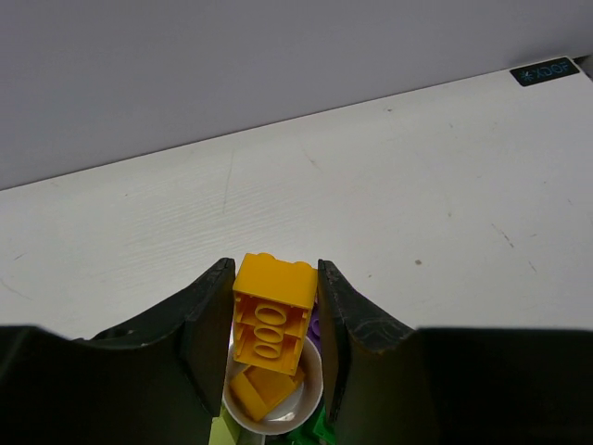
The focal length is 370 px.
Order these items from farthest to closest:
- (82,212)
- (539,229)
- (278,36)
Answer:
(539,229) → (82,212) → (278,36)

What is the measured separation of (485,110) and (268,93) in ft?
0.973

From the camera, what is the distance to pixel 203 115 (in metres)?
0.395

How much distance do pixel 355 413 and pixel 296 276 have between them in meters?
0.080

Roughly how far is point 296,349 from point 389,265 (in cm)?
23.8

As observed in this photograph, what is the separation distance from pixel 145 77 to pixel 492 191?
39.4cm

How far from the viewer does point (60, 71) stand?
11.67 inches

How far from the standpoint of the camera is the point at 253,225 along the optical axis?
38.5 cm

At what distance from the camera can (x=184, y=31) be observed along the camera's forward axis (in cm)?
30.4

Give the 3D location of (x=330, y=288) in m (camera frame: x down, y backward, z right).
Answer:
(0.019, -0.108, 0.012)

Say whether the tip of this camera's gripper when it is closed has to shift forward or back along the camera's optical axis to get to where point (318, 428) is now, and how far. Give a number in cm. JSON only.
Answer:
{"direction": "forward", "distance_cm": 8.5}

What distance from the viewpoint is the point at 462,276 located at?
1.241 feet

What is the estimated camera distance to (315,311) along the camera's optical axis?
25.1 cm

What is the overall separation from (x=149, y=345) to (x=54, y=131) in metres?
0.365

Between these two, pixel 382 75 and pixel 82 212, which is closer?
pixel 82 212

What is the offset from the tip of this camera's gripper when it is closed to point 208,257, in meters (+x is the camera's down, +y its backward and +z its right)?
(0.015, -0.217, -0.077)

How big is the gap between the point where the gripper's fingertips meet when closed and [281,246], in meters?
0.228

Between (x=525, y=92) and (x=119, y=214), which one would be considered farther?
(x=525, y=92)

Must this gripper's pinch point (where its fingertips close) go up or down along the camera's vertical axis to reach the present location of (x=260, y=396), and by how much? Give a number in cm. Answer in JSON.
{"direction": "down", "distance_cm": 8.9}

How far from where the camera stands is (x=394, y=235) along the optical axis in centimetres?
39.2

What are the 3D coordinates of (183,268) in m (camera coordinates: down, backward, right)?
(0.042, -0.360, -0.104)

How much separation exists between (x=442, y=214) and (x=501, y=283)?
93 millimetres

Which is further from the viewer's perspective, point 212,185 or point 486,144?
point 486,144

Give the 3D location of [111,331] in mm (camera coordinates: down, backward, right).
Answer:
(23, -77, -38)

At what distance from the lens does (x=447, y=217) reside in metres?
0.406

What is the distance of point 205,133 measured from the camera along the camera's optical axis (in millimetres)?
419

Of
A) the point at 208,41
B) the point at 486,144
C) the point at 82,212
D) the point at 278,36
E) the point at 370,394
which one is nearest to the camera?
the point at 370,394
